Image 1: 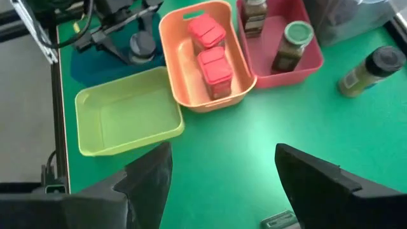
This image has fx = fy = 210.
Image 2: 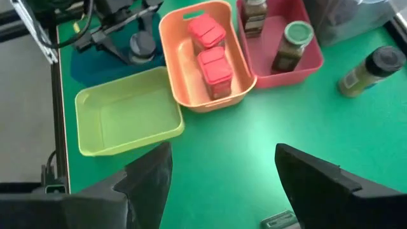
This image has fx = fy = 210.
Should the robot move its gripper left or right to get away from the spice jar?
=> left
